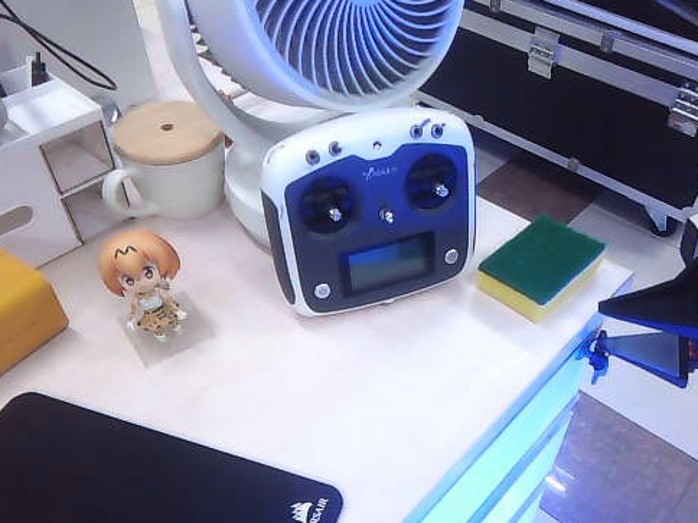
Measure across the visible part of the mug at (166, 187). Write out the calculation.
Actual size ≈ 11.1 cm
Endpoints: (104, 200), (222, 177)
Apparent size = sqrt((222 - 104)^2 + (200 - 177)^2) = 120 px
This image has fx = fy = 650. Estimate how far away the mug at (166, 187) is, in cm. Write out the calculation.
Depth = focal length * actual size / apparent size = 650 * 11.1 / 120 = 60.1 cm
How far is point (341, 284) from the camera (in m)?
0.544
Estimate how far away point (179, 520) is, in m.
0.441
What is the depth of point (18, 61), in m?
0.665
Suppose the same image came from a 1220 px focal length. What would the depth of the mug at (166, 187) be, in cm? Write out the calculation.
Depth = focal length * actual size / apparent size = 1220 * 11.1 / 120 = 112.8 cm
